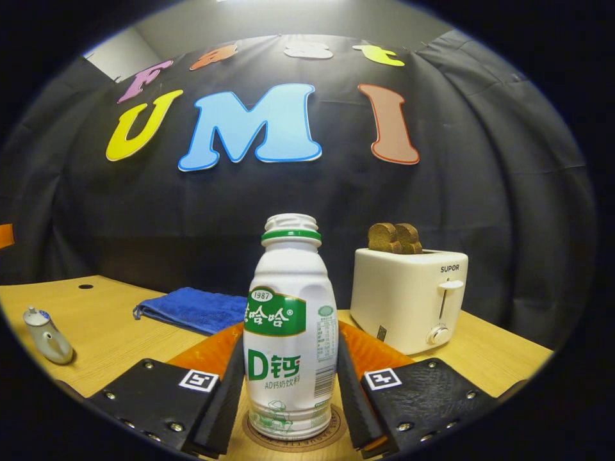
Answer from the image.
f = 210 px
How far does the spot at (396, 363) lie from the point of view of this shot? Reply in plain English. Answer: The depth of the spot at (396, 363) is 7.3 cm.
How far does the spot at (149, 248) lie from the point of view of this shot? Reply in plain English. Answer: The depth of the spot at (149, 248) is 42.7 cm.
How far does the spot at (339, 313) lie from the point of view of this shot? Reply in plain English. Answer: The depth of the spot at (339, 313) is 42.2 cm.
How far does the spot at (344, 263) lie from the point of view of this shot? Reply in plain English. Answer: The depth of the spot at (344, 263) is 43.4 cm.
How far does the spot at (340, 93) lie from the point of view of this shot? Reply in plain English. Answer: The depth of the spot at (340, 93) is 43.6 cm.
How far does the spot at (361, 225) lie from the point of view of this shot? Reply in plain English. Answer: The depth of the spot at (361, 225) is 43.4 cm.
